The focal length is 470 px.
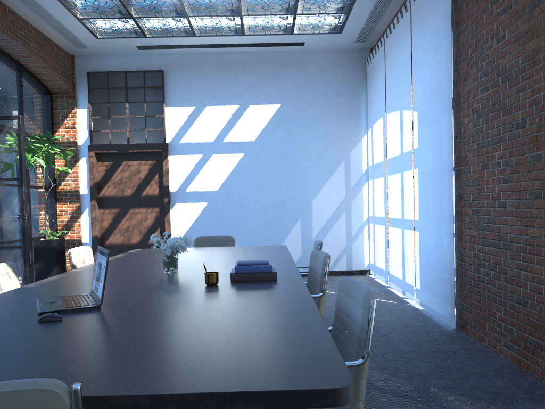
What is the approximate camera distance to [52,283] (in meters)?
3.15

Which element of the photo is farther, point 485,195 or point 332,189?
point 332,189

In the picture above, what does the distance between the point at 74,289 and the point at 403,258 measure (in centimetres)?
457

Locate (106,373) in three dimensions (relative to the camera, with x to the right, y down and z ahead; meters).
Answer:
(-0.49, 0.44, 1.38)

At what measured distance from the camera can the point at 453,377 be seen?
3.45m

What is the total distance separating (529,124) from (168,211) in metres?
6.18

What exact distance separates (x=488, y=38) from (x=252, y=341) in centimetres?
356

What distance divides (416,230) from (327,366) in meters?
4.65

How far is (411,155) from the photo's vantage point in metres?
5.86

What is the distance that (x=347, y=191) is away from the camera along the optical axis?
8438 mm

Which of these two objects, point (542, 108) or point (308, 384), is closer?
point (308, 384)

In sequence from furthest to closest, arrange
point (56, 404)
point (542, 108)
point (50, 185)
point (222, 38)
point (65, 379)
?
point (50, 185)
point (222, 38)
point (542, 108)
point (65, 379)
point (56, 404)

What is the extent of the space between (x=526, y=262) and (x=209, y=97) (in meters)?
6.24

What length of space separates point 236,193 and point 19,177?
3.61 metres

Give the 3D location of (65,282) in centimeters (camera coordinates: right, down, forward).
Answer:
(-138, 40, 316)

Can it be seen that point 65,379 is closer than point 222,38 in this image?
Yes

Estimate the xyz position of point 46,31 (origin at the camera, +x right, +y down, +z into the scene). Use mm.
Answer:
(-3410, -2892, 7101)

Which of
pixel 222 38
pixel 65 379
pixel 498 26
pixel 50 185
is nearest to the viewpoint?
pixel 65 379

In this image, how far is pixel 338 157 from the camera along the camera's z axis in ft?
27.6

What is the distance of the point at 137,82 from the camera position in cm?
827

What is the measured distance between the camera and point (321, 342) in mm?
1631

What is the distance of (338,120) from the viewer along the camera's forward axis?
27.5 ft

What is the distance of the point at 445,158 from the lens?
477 centimetres
